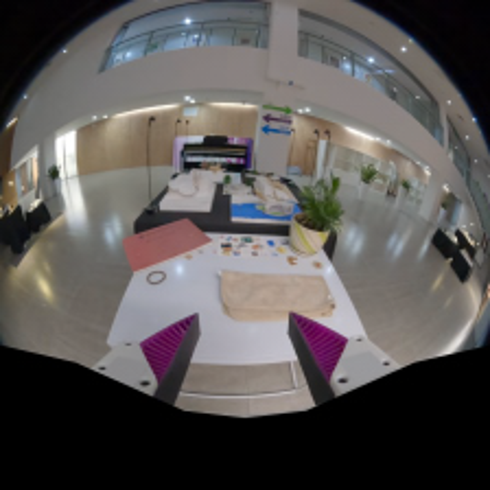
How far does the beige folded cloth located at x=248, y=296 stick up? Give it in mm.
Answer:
28
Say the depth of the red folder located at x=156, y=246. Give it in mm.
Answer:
773
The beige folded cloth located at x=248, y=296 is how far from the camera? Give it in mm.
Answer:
610
